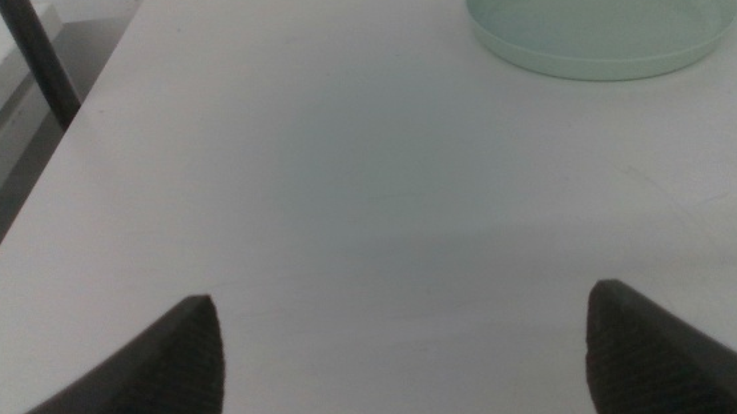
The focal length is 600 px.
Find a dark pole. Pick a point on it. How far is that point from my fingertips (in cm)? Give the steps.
Where the fingertips would meet: at (415, 324), depth ≈ 11.9 cm
Dark pole: at (24, 29), depth ≈ 38.2 cm
Ahead = object depth − fingertip depth = 38.2 − 11.9 = 26.3 cm
Right of the fingertips ≈ -23.9 cm
Down from the fingertips ≈ -12.4 cm
Straight-line distance = √(ahead² + right² + down²) = √(26.3² + (-23.9)² + (-12.4)²) = 37.6 cm
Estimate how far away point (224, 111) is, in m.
0.40
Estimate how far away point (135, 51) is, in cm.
47.5
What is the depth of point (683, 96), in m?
0.36
